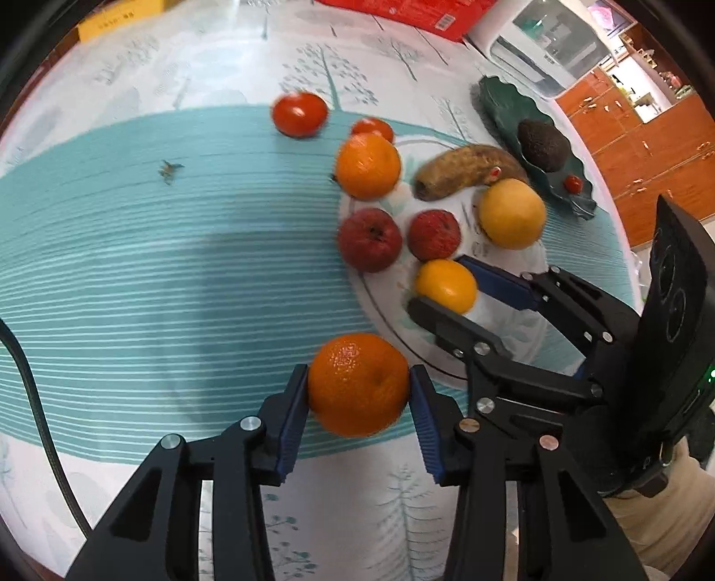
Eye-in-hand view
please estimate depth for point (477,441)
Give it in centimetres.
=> Maybe 6.4cm.
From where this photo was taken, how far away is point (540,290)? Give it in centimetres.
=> 13.7cm.
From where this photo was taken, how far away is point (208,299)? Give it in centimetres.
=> Roughly 12.3cm from the viewpoint.
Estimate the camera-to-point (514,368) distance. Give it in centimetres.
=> I'd estimate 10.0cm.
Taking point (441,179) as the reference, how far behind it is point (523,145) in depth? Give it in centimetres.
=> 6.8cm farther.
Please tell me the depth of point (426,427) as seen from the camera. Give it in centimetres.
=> 8.0cm from the camera.
